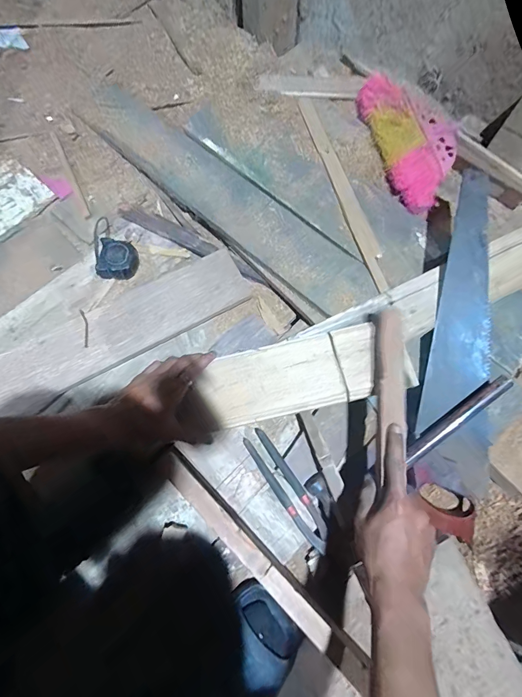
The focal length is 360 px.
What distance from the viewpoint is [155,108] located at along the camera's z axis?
755 mm

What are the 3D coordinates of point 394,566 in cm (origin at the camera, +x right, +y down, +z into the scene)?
(14.1, 23.0, 38.1)

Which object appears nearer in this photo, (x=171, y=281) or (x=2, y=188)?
(x=171, y=281)

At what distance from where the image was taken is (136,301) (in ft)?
2.071

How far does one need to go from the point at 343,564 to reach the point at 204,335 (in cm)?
42.5

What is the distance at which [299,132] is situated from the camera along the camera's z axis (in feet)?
2.278

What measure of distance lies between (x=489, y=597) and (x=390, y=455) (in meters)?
0.305

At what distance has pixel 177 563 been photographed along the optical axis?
619mm

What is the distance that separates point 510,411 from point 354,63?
74.9cm

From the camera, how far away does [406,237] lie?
25.42 inches

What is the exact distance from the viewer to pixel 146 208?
716mm

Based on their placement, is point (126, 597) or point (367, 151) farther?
point (367, 151)

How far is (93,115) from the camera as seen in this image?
2.464ft

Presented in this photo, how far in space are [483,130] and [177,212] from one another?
624mm

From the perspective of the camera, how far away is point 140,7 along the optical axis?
2.598 ft

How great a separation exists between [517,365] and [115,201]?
2.574 feet

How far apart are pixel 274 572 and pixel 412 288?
0.448m

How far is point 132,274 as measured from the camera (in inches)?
26.35

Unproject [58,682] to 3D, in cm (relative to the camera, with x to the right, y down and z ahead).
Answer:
(-28.8, 47.6, 51.3)

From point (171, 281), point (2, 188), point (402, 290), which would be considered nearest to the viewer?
point (402, 290)

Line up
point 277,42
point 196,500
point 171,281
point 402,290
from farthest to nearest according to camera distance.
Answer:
point 277,42
point 171,281
point 402,290
point 196,500

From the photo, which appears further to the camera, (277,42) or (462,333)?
(277,42)

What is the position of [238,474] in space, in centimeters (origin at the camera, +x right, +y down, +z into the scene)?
(-3.5, 19.3, 55.3)
